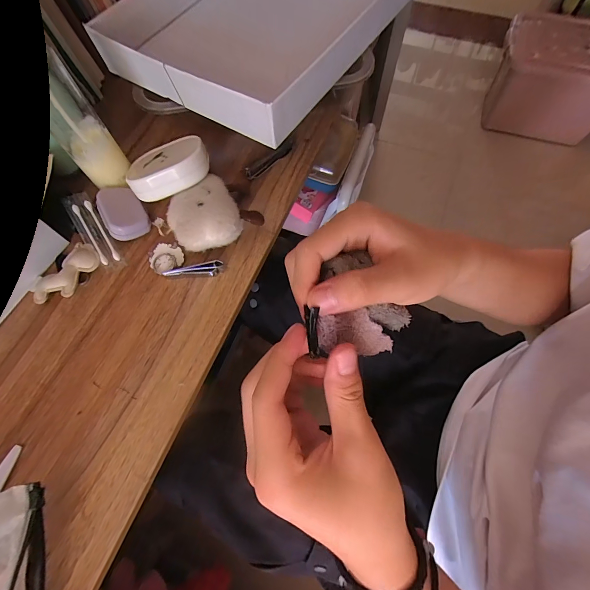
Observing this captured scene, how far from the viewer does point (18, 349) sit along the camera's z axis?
287mm

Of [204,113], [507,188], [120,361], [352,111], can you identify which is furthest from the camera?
[507,188]

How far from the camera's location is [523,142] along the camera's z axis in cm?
130.1

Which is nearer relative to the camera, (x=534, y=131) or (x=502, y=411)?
(x=502, y=411)

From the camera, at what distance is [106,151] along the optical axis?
0.301 meters

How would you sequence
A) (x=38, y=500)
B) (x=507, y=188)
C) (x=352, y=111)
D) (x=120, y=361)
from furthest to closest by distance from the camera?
(x=507, y=188) → (x=352, y=111) → (x=120, y=361) → (x=38, y=500)

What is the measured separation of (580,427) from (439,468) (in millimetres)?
174

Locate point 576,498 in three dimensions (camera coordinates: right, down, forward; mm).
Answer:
(196, 142, 220)

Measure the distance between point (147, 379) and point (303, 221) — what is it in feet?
1.084

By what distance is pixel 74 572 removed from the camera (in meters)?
0.222

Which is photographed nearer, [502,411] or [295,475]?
[295,475]

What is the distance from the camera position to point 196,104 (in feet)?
1.011

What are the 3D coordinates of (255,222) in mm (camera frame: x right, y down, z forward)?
(-38, -71, 307)

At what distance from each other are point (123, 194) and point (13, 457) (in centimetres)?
24.3

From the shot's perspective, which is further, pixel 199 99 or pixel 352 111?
pixel 352 111

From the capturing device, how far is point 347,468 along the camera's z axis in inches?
6.31

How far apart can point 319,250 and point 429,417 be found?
0.325 meters

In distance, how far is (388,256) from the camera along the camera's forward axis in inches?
7.50

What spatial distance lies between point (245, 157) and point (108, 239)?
17.3 centimetres

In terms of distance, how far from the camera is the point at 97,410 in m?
0.263

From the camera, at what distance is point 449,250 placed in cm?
21.2

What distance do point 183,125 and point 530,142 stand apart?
1498 mm

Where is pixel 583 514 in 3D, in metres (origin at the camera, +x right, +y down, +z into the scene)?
(0.195, 0.148, 0.213)
